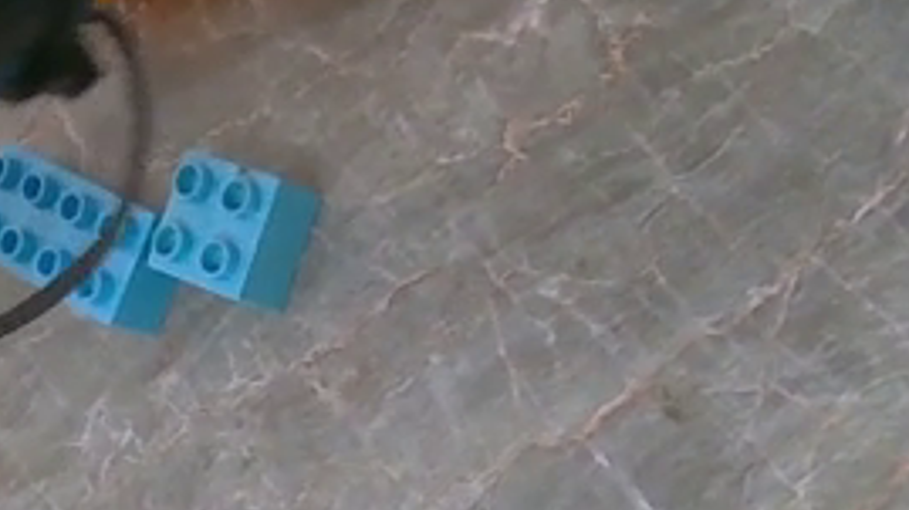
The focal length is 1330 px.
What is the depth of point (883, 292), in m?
0.268
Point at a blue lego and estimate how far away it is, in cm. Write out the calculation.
Pixel: (234, 234)
Edge pixels: (167, 208), (301, 253)
Apparent size = √((301 − 167)² + (253 − 208)²) = 141 px
Physical size ≈ 3.6 cm
Depth = focal length × physical size ÷ apparent size = 1330 × 3.6 ÷ 141 = 34.0 cm
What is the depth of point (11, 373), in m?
0.384
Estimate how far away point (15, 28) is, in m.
0.159
